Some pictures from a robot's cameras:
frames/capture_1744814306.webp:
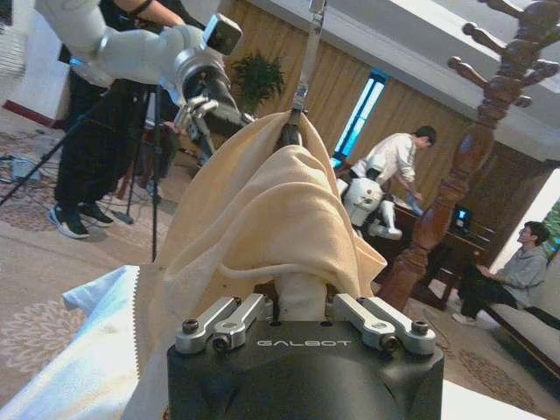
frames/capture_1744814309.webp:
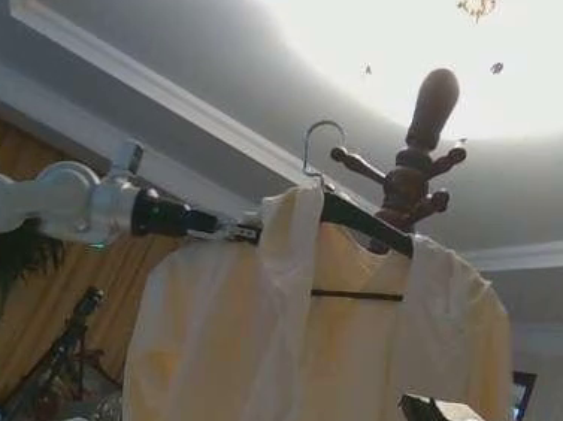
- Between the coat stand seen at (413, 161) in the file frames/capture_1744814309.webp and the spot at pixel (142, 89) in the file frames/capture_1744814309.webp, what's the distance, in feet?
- 9.4 feet
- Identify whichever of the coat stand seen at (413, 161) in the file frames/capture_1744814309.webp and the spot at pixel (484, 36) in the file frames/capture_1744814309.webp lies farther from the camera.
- the spot at pixel (484, 36) in the file frames/capture_1744814309.webp
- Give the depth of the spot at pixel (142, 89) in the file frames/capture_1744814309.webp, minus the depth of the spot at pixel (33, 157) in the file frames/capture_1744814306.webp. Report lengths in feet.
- 3.7 feet
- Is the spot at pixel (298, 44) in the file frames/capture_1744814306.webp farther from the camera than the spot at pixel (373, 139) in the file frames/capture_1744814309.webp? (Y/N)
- Y
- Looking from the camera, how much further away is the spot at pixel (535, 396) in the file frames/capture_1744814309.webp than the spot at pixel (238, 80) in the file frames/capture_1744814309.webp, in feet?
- 3.6 feet
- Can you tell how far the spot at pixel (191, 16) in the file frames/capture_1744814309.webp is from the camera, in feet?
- 9.9 feet
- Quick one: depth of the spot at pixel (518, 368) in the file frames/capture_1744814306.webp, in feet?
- 9.9 feet
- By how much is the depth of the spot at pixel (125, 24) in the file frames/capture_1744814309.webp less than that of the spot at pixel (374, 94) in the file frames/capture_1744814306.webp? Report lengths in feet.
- 5.5 feet
